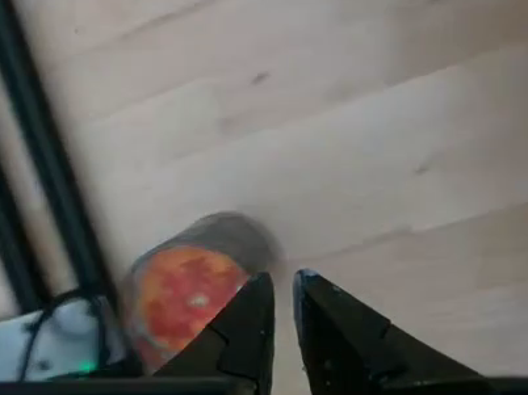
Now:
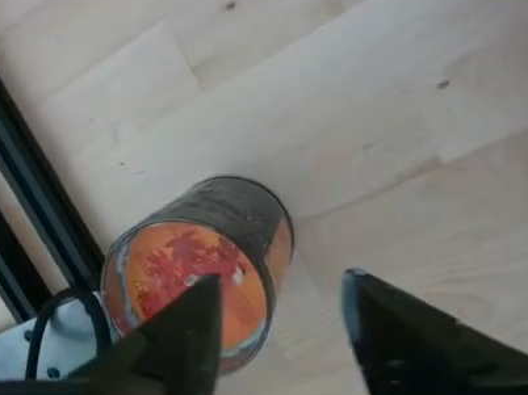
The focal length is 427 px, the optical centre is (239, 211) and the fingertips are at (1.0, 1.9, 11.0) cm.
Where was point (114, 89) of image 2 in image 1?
[149, 126]
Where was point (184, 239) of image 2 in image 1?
[198, 262]
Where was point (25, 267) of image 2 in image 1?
[34, 266]
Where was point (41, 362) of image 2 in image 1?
[34, 354]
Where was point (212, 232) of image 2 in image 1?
[226, 260]
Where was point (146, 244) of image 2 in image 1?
[164, 262]
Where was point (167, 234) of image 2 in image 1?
[184, 256]
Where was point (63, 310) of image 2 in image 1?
[66, 309]
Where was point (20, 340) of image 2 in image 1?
[17, 331]
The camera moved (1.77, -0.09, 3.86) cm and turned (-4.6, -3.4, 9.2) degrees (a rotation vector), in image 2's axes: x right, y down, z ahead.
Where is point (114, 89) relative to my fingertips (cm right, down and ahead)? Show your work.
Match in image 1: (149, 126)
Lens distortion: small
Corrected for the turn = (149, 126) rotated by (4.6, 3.4, -9.2) degrees = (158, 105)
Shift in x = 158 - 114 = 44 px
Pixels from centre = 158 - 239 = -81 px
Depth = (focal length · move right - pixels from centre · move ahead) / shift = (427 · 1.77 - (-81) · 3.86) / 44 = (755.79 - (-312.66)) / 44 = 1068.45 / 44 = 24.3 cm
Right of the camera = (x - centre x) · depth / focal length = (114 - 239) · 24.3 / 427 = -7.1 cm
Down from the camera = (y - centre y) · depth / focal length = (89 - 211) · 24.3 / 427 = -6.9 cm
Offset = (right, down, depth) - fingertips = (-7.1, -6.9, 24.3) - (1.0, 1.9, 11.0) = (-8.1, -8.8, 13.3) cm
Would closing now pinch that exact spot? no
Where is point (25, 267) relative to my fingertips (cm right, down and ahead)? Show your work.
Match in image 1: (34, 266)
Lens distortion: small
Corrected for the turn = (34, 266) rotated by (4.6, 3.4, -9.2) degrees = (74, 259)
Shift in x = 74 - 25 = 49 px
Pixels from centre = 74 - 239 = -165 px
Depth = (focal length · move right - pixels from centre · move ahead) / shift = (427 · 1.77 - (-165) · 3.86) / 49 = (755.79 - (-636.9)) / 49 = 1392.69 / 49 = 28.4 cm
Right of the camera ≈ -14.4 cm
Down from the camera ≈ 3.7 cm
Offset = (right, down, depth) - fingertips = (-14.4, 3.7, 28.4) - (1.0, 1.9, 11.0) = (-15.4, 1.8, 17.4) cm
Would closing now pinch that exact spot? no
